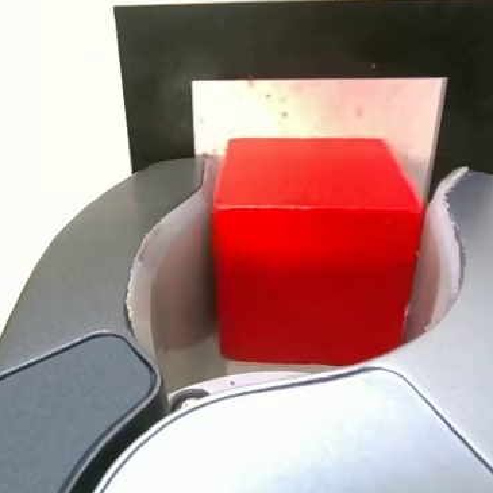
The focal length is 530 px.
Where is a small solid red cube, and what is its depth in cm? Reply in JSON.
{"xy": [316, 237], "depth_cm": 10.1}
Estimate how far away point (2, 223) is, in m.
0.158
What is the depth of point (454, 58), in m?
0.124
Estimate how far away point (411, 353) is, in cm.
6.3
